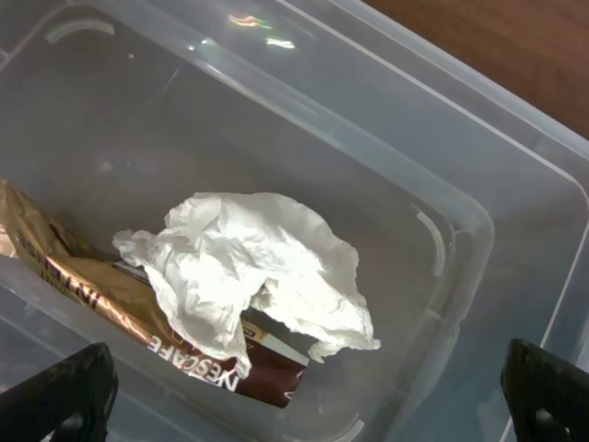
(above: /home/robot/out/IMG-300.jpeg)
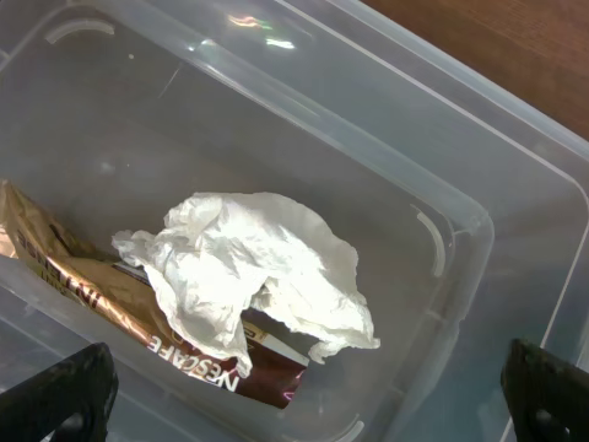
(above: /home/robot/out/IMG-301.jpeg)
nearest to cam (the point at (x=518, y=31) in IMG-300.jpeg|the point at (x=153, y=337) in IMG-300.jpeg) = point at (x=153, y=337) in IMG-300.jpeg
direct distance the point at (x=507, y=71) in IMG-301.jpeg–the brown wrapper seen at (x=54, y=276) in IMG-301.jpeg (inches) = 12.0
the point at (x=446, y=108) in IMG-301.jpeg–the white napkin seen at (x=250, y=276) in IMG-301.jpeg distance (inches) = 4.4
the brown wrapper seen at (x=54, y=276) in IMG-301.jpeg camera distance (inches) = 7.5
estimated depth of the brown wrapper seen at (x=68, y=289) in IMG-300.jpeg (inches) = 7.6
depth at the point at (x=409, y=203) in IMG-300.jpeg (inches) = 9.4
